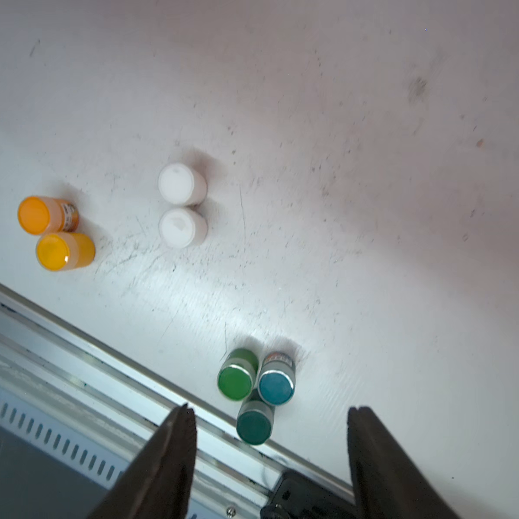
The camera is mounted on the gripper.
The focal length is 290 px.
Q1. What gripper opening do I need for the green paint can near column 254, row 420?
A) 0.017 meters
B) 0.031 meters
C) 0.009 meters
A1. B

